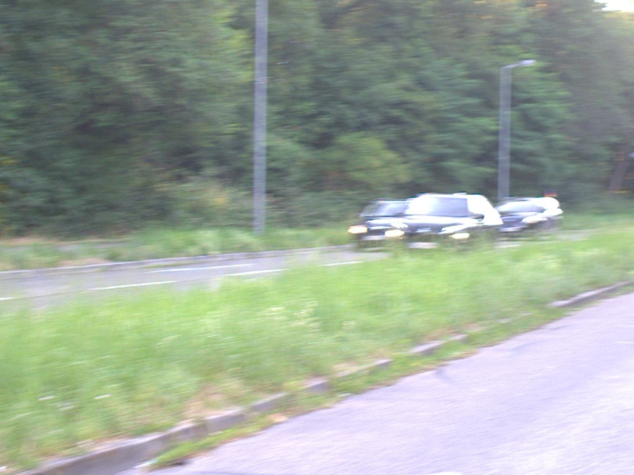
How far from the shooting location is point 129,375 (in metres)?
11.9

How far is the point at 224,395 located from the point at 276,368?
99cm

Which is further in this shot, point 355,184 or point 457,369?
point 355,184

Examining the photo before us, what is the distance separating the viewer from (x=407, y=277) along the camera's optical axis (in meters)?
21.9

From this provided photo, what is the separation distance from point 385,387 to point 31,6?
104 ft

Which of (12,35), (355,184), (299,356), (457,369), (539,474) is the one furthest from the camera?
(355,184)

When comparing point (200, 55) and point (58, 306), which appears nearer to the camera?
point (58, 306)

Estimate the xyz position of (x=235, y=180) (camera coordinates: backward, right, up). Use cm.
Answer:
(-6538, -289, 199)

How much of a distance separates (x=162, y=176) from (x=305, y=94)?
1887cm

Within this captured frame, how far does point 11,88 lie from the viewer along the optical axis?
134ft

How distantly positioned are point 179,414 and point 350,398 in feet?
8.39

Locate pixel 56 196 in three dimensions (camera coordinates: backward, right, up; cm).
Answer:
(-4586, -642, 100)

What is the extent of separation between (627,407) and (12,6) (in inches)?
1260

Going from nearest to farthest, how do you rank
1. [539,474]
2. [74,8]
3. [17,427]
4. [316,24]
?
[17,427] → [539,474] → [74,8] → [316,24]

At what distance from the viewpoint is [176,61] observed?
47.7 m

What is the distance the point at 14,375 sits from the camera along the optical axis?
10.8 meters

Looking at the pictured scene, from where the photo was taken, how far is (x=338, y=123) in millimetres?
73929

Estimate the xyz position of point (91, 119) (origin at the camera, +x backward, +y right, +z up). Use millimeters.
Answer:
(-46961, -5682, 2961)

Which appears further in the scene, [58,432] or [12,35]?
[12,35]

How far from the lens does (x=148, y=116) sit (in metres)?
48.6

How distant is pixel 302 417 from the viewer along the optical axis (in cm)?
1318

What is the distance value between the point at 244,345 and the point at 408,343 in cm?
387

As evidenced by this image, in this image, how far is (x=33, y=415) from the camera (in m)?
10.3
